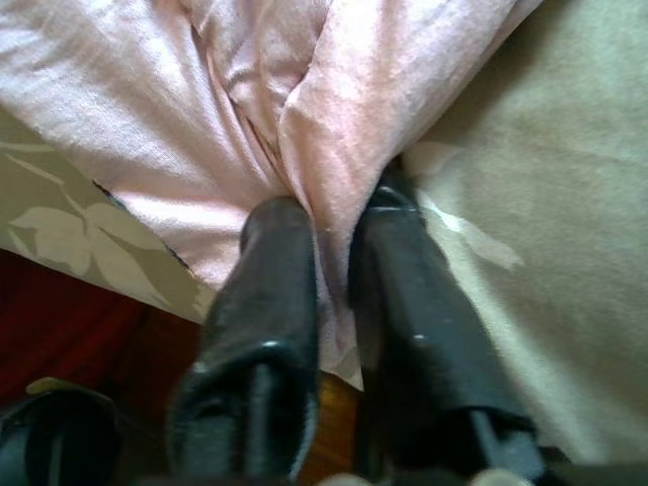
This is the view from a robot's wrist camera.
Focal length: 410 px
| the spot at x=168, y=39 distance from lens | 3.7in |
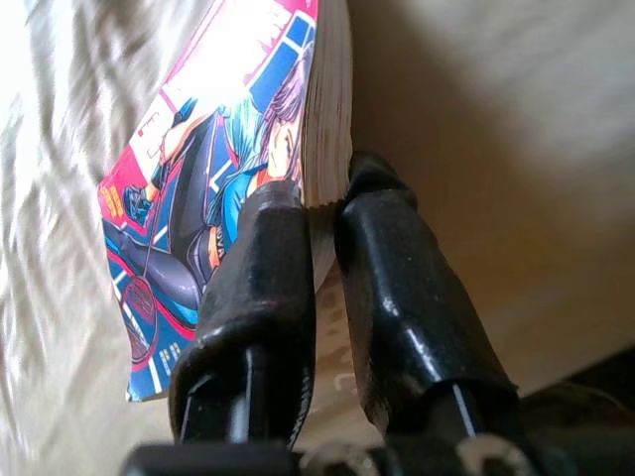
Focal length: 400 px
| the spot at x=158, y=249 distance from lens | 8.6in |
